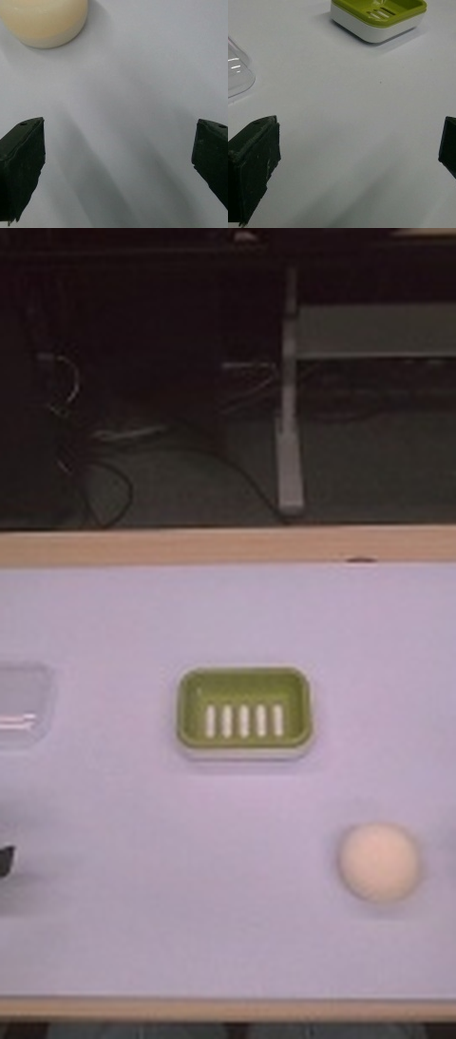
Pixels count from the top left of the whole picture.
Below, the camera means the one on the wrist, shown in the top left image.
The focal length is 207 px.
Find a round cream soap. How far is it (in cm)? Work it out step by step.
Pixel: (41, 20)
Endpoints: (4, 24), (84, 24)
Size in pixels = 84 - 4 = 80 px
Actual size ≈ 5.2 cm
Distance = focal length × actual size / size in pixels = 207 × 5.2 / 80 = 13.5 cm
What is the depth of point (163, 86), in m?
0.136
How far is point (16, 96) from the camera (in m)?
0.141
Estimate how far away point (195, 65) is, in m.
0.140
